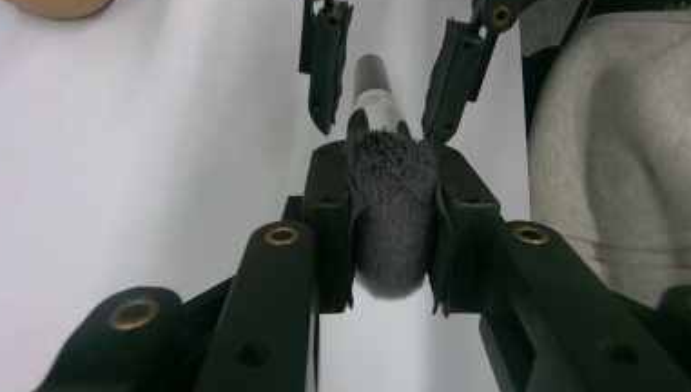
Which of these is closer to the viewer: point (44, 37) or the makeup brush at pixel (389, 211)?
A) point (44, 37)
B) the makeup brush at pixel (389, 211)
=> B) the makeup brush at pixel (389, 211)
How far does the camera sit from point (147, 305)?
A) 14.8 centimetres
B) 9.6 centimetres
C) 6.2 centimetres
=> C) 6.2 centimetres
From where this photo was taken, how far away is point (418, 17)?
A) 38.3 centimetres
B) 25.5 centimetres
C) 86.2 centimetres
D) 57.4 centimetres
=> B) 25.5 centimetres
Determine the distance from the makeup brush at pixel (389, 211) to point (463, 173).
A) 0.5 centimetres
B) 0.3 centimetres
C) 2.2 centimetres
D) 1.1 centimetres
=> C) 2.2 centimetres
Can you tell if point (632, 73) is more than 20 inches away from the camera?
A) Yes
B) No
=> B) No
